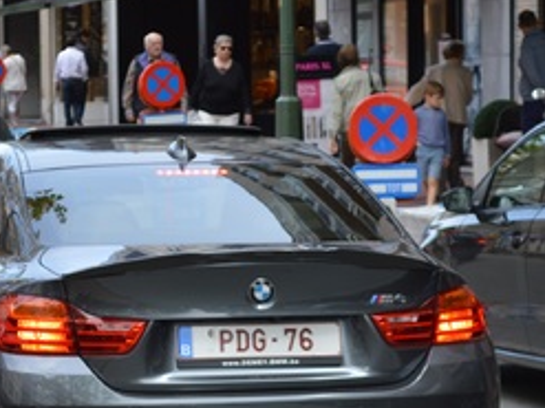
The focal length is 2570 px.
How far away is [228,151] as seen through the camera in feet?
30.3

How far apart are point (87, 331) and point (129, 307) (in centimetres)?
15

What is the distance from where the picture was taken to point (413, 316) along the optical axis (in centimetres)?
821

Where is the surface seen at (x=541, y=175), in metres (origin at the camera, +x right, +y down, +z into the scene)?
(1.37, -0.15, 13.03)

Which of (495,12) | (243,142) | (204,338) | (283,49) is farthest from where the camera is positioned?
(495,12)

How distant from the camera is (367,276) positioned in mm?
8167

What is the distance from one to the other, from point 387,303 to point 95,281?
3.06ft

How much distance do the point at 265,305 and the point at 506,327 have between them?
5.33 m

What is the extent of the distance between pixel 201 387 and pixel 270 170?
1242 mm

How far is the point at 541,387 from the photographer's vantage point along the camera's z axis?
1400cm

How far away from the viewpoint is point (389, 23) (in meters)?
35.8

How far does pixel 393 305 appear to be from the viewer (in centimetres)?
818

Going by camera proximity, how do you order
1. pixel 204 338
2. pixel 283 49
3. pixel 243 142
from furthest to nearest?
pixel 283 49 > pixel 243 142 > pixel 204 338

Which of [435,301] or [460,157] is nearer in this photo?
[435,301]

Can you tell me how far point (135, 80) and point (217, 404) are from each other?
25.6 metres

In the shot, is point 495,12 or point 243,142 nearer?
point 243,142

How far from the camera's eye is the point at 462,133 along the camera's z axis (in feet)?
94.3

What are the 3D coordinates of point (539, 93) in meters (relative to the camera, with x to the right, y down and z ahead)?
(2.63, -1.09, 25.31)

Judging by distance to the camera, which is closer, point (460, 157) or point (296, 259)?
point (296, 259)

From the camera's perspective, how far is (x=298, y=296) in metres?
8.07

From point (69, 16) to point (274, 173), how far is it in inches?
1845

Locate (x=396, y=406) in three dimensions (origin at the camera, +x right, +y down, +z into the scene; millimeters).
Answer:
(390, 641, 8087)

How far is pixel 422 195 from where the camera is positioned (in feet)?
88.9
